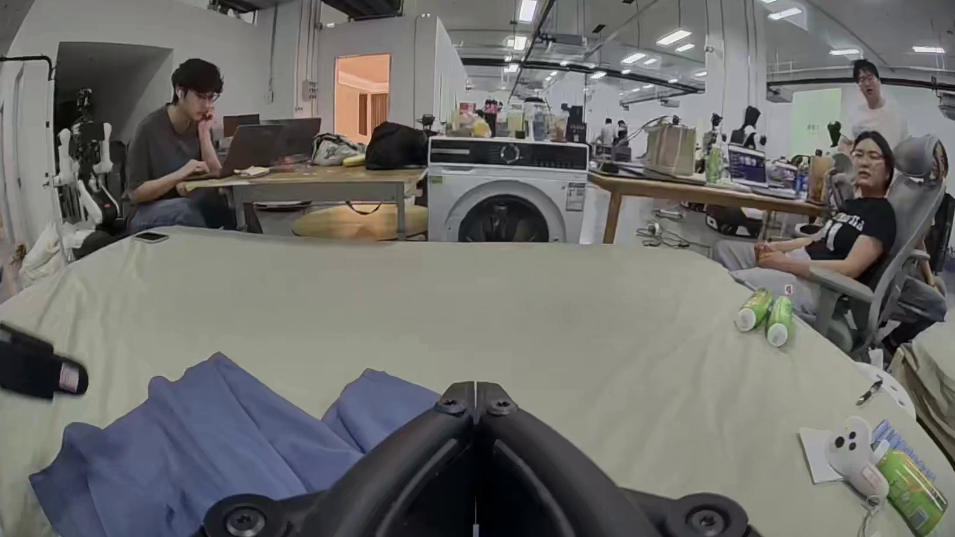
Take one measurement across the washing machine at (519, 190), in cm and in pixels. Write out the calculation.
Real size ~ 58.0 cm
Edges: (428, 188), (584, 192)
Size in pixels = sqrt((584 - 428)**2 + (192 - 188)**2) = 156 px
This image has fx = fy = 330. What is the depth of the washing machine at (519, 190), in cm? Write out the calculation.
Distance = focal length * real size / size in pixels = 330 * 58.0 / 156 = 122.7 cm
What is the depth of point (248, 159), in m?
1.092
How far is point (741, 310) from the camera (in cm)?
48.1
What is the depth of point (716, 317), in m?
0.516
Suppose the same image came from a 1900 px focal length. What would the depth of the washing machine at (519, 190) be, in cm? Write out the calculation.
Distance = focal length * real size / size in pixels = 1900 * 58.0 / 156 = 706.4 cm
